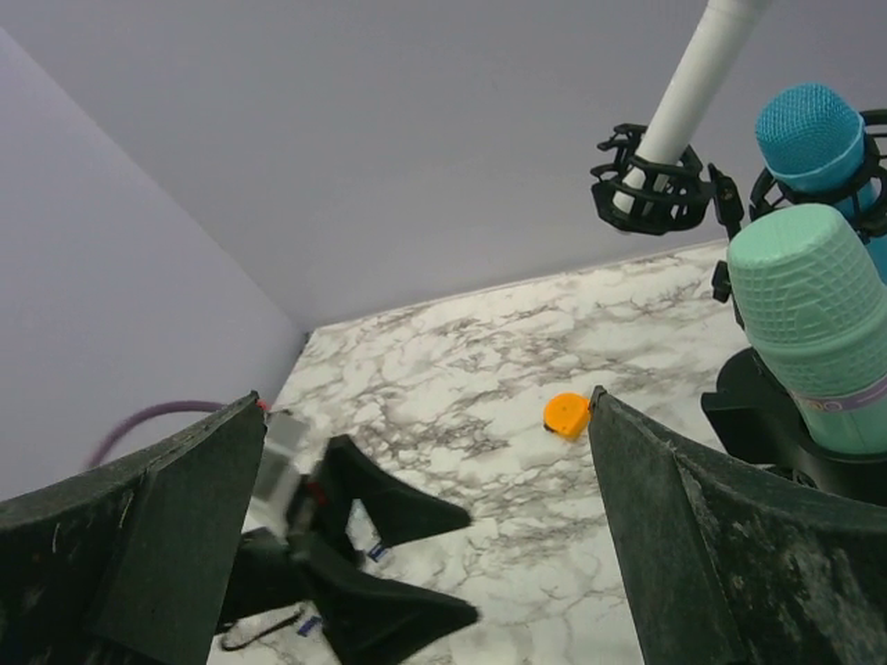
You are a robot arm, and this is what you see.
- Robot, is the mic at (808, 130) under 10 cm from your finger tips? Return a boolean.
- false
- Along the tool's pointing axis, how far past the tip is the teal microphone at (808, 287)? Give it in centimetres.
- 4.2 cm
- Say whether the arm needs to shift left or right to align with the teal microphone at (808, 287).
- right
